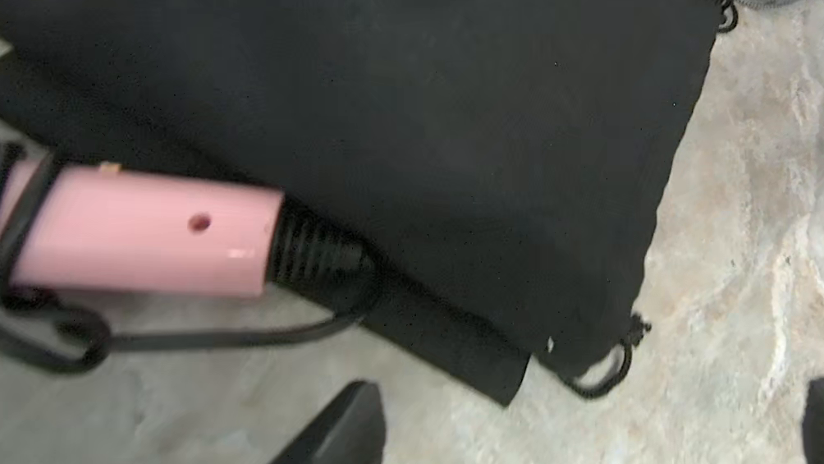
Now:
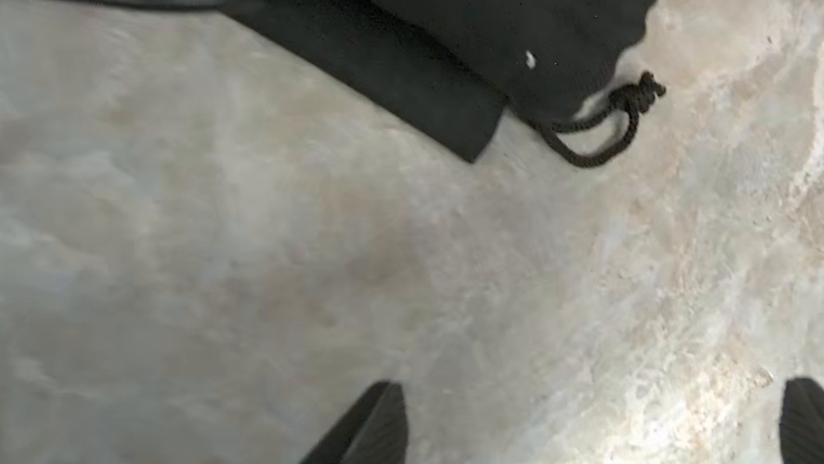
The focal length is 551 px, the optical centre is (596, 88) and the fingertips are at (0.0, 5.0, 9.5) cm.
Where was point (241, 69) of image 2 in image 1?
[335, 348]
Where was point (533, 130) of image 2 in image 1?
[551, 372]
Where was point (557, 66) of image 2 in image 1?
[570, 340]
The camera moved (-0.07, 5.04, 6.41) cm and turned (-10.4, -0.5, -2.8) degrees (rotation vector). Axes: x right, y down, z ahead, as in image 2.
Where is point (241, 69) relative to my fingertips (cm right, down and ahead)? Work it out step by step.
Match in image 1: (335, 348)
Lens distortion: small, but non-square pixels can throw off triangulation
Depth by eye ≈ 14.5 cm
Right of the camera = (x - centre x) · depth / focal length = (241 - 596) · 14.5 / 551 = -9.3 cm
Down from the camera = (y - centre y) · depth / focal length = (69 - 88) · 14.5 / 551 = -0.5 cm
From the fingertips = (right, down, depth) - fingertips = (-9.3, -0.5, 14.5) - (0.0, 5.0, 9.5) = (-9.3, -5.5, 5.0) cm
Between the fingers? no
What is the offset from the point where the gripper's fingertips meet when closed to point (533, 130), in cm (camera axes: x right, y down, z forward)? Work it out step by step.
Match in image 1: (551, 372)
Lens distortion: small, but non-square pixels can throw off triangulation
Depth by eye ≈ 16.9 cm
Right of the camera = (x - centre x) · depth / focal length = (533 - 596) · 16.9 / 551 = -1.9 cm
Down from the camera = (y - centre y) · depth / focal length = (130 - 88) · 16.9 / 551 = 1.3 cm
From the fingertips = (right, down, depth) - fingertips = (-1.9, 1.3, 16.9) - (0.0, 5.0, 9.5) = (-1.9, -3.7, 7.4) cm
Between the fingers? no
